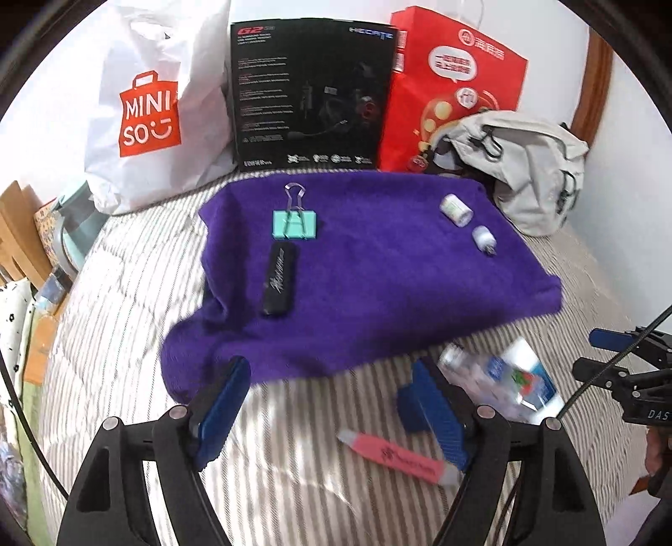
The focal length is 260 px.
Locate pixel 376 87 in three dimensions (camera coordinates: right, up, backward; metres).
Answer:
(0.060, 0.271, -0.261)

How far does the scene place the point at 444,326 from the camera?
6.71 inches

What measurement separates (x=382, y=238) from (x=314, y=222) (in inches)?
2.84

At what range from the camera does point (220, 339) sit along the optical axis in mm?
148

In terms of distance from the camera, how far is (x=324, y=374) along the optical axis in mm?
175

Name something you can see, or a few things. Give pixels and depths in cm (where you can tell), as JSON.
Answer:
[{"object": "purple fleece cloth", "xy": [378, 294], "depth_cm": 21.9}, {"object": "pink highlighter pen", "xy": [397, 458], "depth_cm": 13.4}, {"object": "grey-and-white striped bedcover", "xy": [294, 483], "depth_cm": 13.0}, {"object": "orange logo", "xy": [147, 114], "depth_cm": 17.9}, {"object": "black headset box", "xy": [311, 93], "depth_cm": 26.1}, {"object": "red paper bag", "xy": [454, 84]}]

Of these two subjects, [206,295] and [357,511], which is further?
[206,295]

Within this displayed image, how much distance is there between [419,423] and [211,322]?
15.2 centimetres

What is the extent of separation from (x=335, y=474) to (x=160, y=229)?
31.9cm

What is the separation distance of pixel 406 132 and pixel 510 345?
30.3 centimetres

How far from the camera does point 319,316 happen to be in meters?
0.202

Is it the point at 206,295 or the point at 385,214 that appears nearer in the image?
the point at 206,295

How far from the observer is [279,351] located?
15.0 cm

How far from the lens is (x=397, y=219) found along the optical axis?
11.23 inches

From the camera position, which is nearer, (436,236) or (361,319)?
(361,319)

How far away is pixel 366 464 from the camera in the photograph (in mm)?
140

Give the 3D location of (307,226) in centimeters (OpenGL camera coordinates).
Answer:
(-2.4, 6.4, -24.9)

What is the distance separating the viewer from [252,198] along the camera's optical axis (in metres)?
0.264
